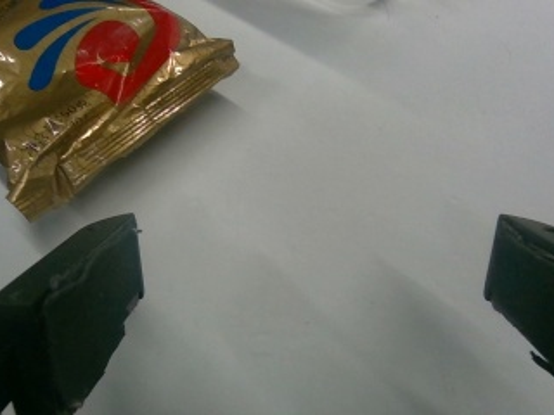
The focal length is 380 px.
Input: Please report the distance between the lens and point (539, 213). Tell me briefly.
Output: From the lens, point (539, 213) is about 139 mm away.
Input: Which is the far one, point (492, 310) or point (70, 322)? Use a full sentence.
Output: Of point (492, 310) and point (70, 322), the more distant from the viewpoint is point (492, 310).
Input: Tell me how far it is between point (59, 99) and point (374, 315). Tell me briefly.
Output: The straight-line distance between point (59, 99) and point (374, 315) is 128 mm.
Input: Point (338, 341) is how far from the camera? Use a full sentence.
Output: Seen from the camera, point (338, 341) lies at a depth of 118 mm.
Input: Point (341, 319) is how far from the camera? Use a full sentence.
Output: In this image, the depth of point (341, 319) is roughly 121 mm.
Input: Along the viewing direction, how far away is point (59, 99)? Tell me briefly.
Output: The depth at point (59, 99) is 128 mm.
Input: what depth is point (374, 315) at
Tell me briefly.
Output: The camera sees point (374, 315) at a depth of 122 mm.
